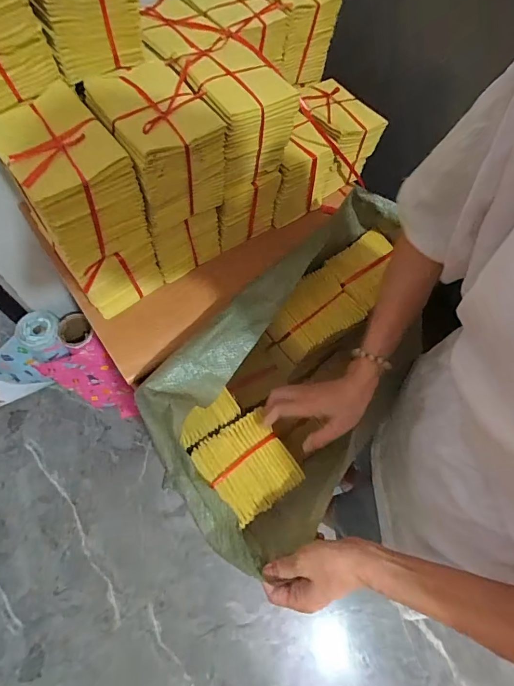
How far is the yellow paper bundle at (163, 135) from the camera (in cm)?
55.3
